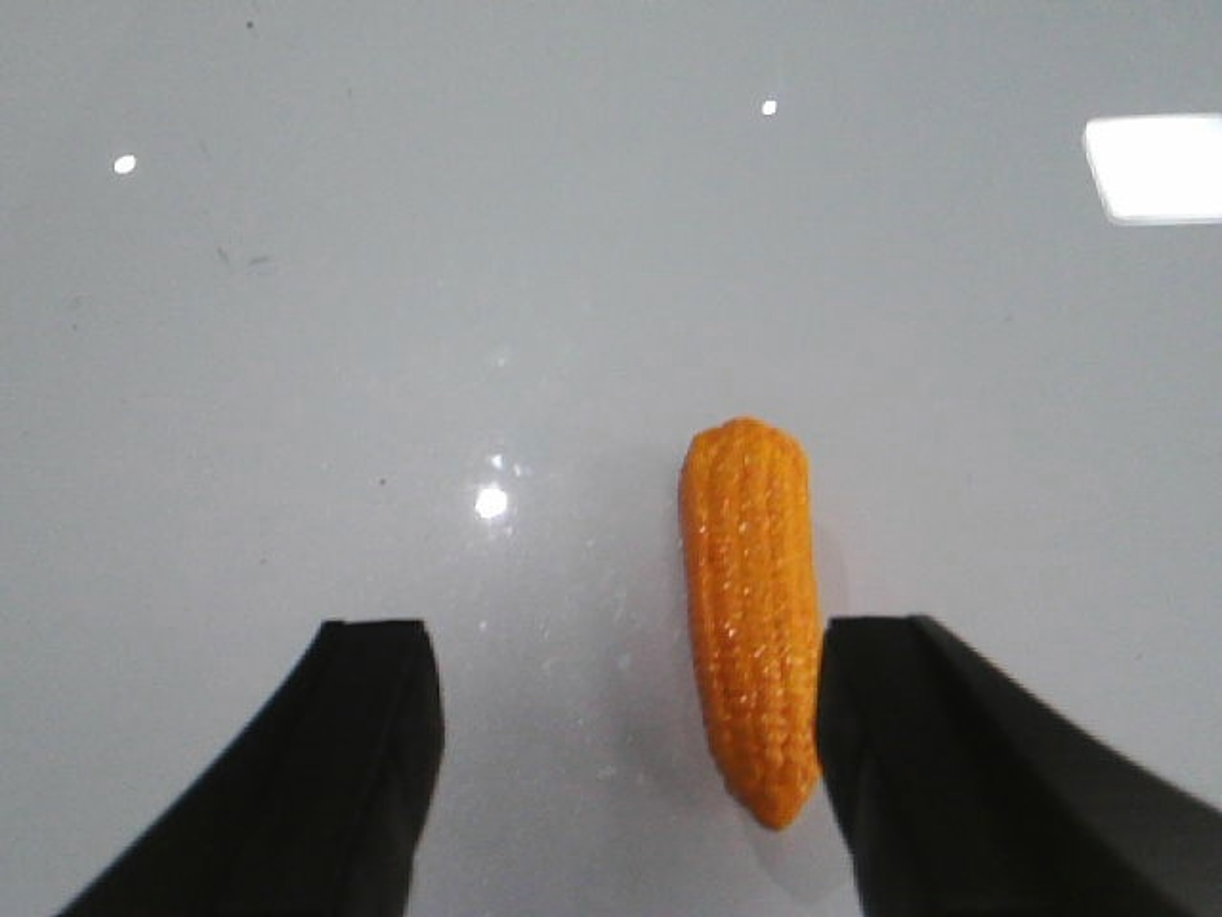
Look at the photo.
**Would a 19 millimeters slot accommodate the corn widthwise? True or false?**
false

**Please, the length of the corn in mm?**
133 millimeters

**depth of the corn
Answer in mm.**
313 millimeters

